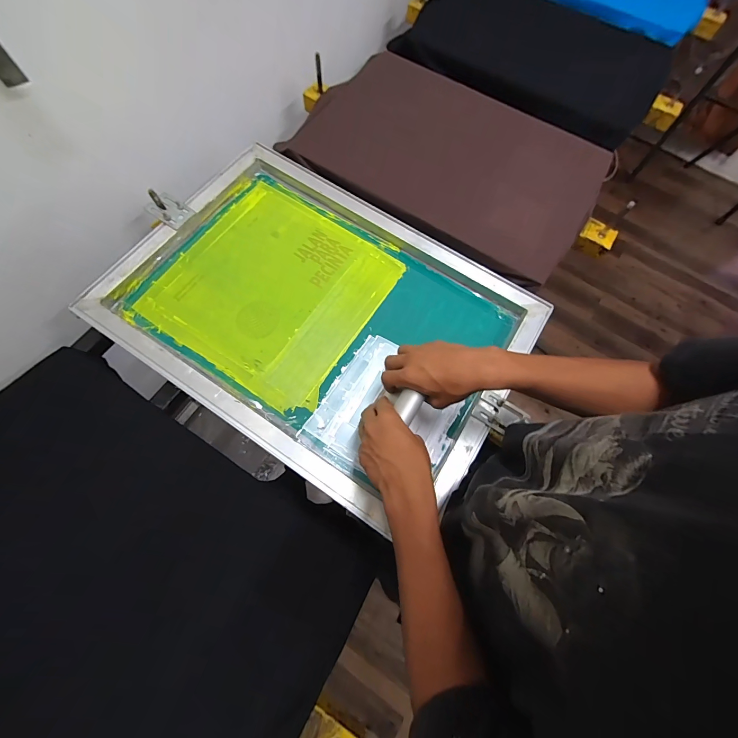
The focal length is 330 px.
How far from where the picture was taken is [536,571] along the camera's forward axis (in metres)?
0.217

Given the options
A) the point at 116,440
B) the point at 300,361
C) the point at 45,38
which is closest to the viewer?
the point at 300,361

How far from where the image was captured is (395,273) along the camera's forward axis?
60.9 centimetres

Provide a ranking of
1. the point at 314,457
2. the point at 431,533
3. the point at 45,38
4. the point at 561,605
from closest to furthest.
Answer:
the point at 561,605
the point at 431,533
the point at 314,457
the point at 45,38

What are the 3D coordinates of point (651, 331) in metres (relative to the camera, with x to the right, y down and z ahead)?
(1.379, -0.184, 1.595)

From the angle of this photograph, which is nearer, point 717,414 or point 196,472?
point 717,414

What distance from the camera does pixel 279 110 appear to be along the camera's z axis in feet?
3.295

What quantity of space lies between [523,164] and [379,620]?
56.41 inches

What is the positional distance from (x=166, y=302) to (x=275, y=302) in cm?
18.7

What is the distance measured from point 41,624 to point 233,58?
125.5 cm

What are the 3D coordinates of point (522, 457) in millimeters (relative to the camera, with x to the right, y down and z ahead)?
(160, 92, 342)

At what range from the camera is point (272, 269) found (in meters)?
0.599

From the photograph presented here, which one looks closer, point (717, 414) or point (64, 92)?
point (717, 414)

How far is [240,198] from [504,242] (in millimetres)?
540

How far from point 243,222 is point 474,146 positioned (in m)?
0.539

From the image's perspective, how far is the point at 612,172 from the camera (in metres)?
1.925

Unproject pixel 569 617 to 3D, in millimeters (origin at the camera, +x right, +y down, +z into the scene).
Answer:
(106, 131, 172)

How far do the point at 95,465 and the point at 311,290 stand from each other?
486mm

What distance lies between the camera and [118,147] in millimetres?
838

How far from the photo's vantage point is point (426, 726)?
23.7 centimetres

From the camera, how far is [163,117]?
88.0 cm

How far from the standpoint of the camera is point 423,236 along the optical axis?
0.613 m

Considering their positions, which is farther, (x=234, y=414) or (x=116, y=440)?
(x=116, y=440)
